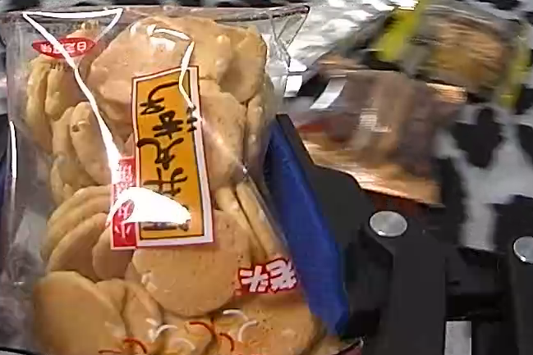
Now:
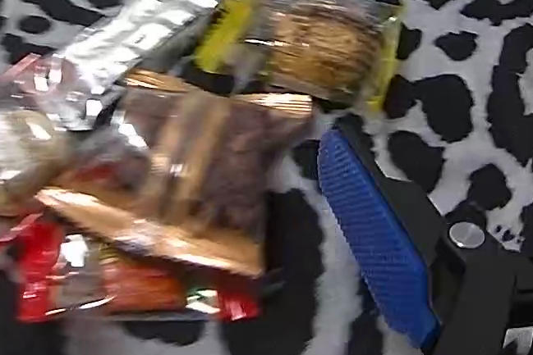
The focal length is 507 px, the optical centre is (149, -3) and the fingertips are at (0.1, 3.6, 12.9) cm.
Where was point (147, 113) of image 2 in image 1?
[359, 82]
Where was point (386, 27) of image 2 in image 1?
[517, 43]
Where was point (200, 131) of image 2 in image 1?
[394, 100]
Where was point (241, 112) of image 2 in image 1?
[420, 92]
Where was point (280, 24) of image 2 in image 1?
[443, 29]
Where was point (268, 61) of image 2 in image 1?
[431, 58]
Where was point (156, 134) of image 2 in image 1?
[364, 99]
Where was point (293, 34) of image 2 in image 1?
[453, 38]
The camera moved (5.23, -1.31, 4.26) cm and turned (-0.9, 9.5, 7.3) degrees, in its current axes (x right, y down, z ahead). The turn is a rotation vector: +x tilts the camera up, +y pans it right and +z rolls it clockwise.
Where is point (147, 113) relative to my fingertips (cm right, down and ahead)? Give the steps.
Same point in image 1: (359, 82)
Lens distortion: too large to triangulate
Depth by eye ≈ 14.7 cm
Right of the camera = (x − centre x) × depth / focal length = (147 − 149) × 14.7 / 507 = -0.1 cm
Down from the camera = (y − centre y) × depth / focal length = (113 − (-3)) × 14.7 / 507 = 3.4 cm
From the fingertips = (right, down, depth) − fingertips = (-0.1, 3.4, 14.7) − (0.1, 3.6, 12.9) = (-0.2, -0.2, 1.8) cm
Is that point where the fingertips would close? no
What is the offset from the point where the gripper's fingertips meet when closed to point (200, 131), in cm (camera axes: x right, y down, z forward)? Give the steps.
Same point in image 1: (394, 100)
Lens distortion: too large to triangulate
Depth by eye ≈ 14.0 cm
Right of the camera = (x − centre x) × depth / focal length = (200 − 149) × 14.0 / 507 = 1.4 cm
Down from the camera = (y − centre y) × depth / focal length = (131 − (-3)) × 14.0 / 507 = 3.7 cm
From the fingertips = (right, down, depth) − fingertips = (1.4, 3.7, 14.0) − (0.1, 3.6, 12.9) = (1.3, 0.1, 1.1) cm
Is that point where the fingertips would close? maybe
